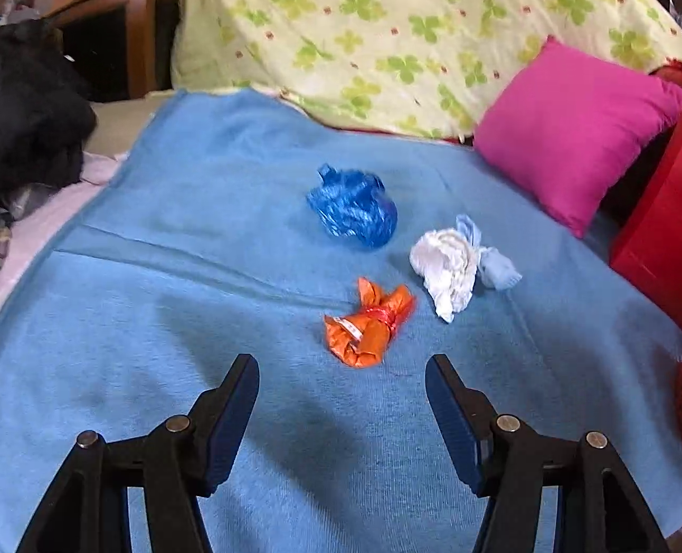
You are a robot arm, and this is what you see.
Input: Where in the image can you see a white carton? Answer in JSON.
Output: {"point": null}
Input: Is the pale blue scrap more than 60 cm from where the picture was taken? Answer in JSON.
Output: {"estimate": false}
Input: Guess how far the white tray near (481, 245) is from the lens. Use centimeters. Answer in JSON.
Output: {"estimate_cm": null}
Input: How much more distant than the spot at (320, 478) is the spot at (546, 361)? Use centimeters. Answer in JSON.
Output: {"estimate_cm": 6.5}
